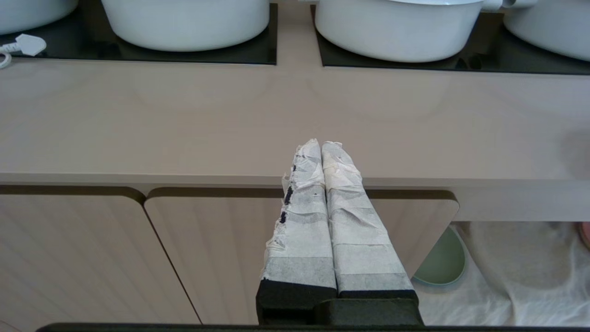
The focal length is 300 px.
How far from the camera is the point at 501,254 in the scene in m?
0.79

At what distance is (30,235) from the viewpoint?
411mm

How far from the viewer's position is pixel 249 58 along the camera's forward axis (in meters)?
0.55

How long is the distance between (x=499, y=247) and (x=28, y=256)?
101.3cm

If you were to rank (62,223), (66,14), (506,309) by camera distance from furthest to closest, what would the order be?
(506,309) → (66,14) → (62,223)

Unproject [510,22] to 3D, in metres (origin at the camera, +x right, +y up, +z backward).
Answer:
(0.504, 0.341, -0.705)

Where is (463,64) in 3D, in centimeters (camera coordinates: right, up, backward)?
(32.6, 20.1, -58.1)

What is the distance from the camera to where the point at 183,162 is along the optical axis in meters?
0.36

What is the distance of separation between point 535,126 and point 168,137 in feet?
1.74

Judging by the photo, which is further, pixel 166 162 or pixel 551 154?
pixel 551 154

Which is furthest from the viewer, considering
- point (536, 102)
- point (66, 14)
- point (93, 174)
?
point (66, 14)

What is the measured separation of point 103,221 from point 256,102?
0.863ft

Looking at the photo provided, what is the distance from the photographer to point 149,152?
0.37 m

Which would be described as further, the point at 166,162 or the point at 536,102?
the point at 536,102

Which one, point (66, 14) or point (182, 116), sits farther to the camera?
point (66, 14)

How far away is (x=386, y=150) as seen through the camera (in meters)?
0.39

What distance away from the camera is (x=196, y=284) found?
1.728 feet

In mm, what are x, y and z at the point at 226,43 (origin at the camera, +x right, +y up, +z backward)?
(-126, 230, -553)

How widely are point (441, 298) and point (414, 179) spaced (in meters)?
0.49

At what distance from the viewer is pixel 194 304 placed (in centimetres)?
59.7

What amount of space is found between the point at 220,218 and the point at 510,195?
375 mm

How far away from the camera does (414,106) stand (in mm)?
472

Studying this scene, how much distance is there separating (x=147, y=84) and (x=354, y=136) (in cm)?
33.2
